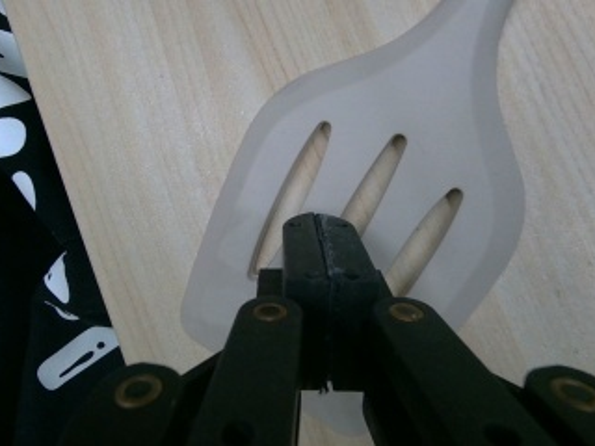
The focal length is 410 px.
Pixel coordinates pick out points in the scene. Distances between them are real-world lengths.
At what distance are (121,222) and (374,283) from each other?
0.087 metres

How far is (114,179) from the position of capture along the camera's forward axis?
125mm

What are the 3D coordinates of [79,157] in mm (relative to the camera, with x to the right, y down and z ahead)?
(-70, -21, 127)

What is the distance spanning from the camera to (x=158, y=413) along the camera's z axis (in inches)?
1.92

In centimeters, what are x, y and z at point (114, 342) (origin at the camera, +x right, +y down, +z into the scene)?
(-6.5, 4.2, 14.0)

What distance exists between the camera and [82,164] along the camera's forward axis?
0.126 metres

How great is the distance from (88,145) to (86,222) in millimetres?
24

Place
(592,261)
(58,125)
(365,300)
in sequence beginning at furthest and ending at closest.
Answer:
1. (58,125)
2. (592,261)
3. (365,300)

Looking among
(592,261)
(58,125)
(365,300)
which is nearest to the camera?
(365,300)

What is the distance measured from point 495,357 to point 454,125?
6.3 cm

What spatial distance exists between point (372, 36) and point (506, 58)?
0.036 metres

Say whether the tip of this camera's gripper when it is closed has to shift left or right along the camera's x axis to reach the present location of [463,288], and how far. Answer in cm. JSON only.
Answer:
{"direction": "right", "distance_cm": 4.0}

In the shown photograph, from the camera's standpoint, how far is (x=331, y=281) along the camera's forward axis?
7.3 cm

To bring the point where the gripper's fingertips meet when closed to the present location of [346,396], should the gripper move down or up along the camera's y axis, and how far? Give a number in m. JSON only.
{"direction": "down", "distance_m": 0.034}

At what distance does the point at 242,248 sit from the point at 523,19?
0.322 feet

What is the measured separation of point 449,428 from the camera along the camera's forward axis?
4.6 centimetres

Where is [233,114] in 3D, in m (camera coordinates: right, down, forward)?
(-0.019, -0.032, 0.119)

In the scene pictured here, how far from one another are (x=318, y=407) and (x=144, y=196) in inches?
3.12

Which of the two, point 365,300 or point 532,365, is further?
point 532,365

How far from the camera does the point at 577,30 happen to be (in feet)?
0.353

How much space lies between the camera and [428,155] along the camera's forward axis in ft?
0.366

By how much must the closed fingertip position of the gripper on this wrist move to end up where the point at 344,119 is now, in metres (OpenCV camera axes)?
(0.009, -0.036, 0.002)

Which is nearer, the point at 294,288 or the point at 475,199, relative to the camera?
the point at 294,288

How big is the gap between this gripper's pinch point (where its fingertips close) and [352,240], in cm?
2.7

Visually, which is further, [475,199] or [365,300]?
[475,199]

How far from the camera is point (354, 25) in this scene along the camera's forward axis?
115mm

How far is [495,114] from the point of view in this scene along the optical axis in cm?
11.0
